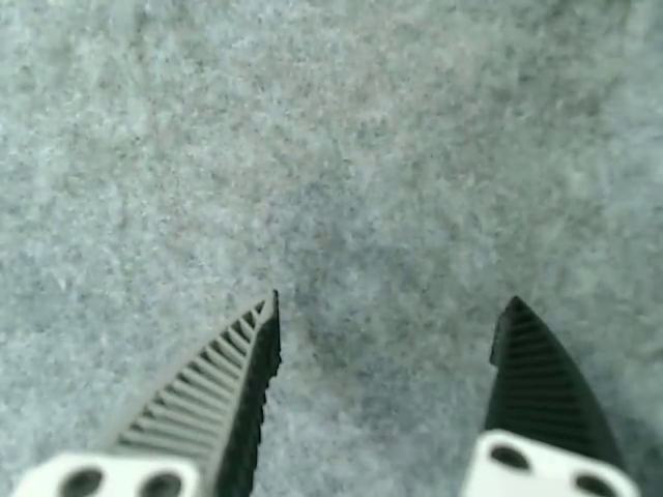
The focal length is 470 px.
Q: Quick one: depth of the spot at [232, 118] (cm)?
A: The spot at [232, 118] sits about 12.7 centimetres away.
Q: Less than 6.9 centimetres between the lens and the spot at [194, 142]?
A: No.
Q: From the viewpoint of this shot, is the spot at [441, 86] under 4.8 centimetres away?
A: No.
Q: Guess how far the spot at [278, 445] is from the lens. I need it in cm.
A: Maybe 13.1 centimetres.
